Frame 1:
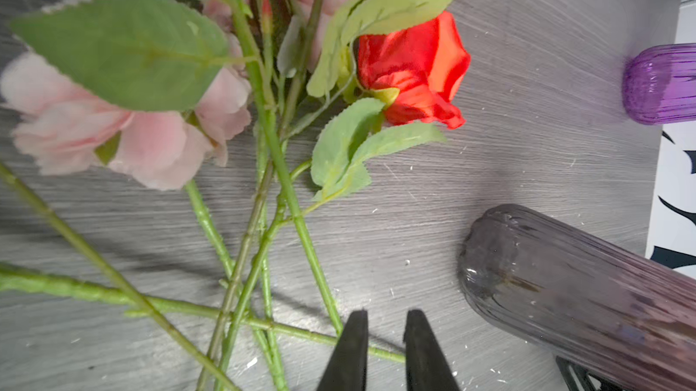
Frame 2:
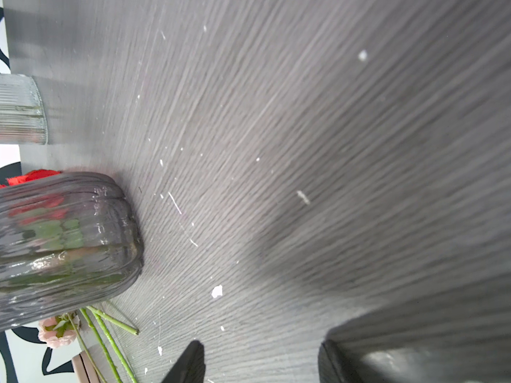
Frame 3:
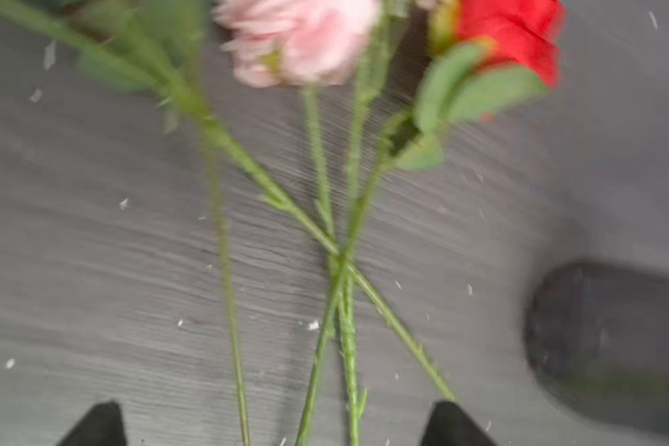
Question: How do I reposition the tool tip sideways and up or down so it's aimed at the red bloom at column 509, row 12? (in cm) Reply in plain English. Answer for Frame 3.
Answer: 13.4 centimetres right and 5.5 centimetres up in the gripper's own frame.

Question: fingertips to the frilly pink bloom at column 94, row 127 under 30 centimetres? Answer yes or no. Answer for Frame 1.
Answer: Yes

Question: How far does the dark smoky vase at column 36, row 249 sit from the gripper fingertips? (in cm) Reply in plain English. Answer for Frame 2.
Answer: About 16.1 centimetres straight-line.

